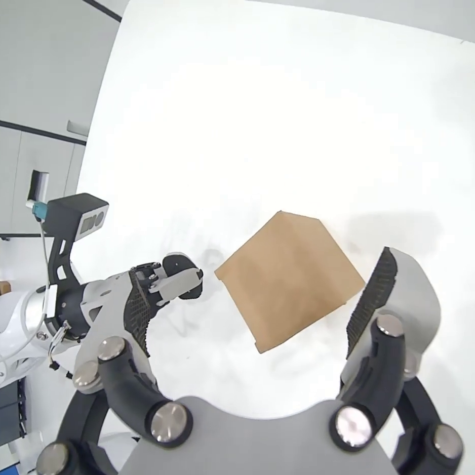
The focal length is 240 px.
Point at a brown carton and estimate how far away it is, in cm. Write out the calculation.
Pixel: (290, 273)
Edges: (258, 231), (314, 322)
Size in pixels = √((314 − 258)² + (322 − 231)²) = 107 px
Actual size ≈ 7.9 cm
Distance = focal length × actual size ÷ size in pixels = 240 × 7.9 ÷ 107 = 17.7 cm
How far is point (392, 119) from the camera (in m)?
0.203
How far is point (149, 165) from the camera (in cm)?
39.3
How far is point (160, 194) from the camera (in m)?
0.382
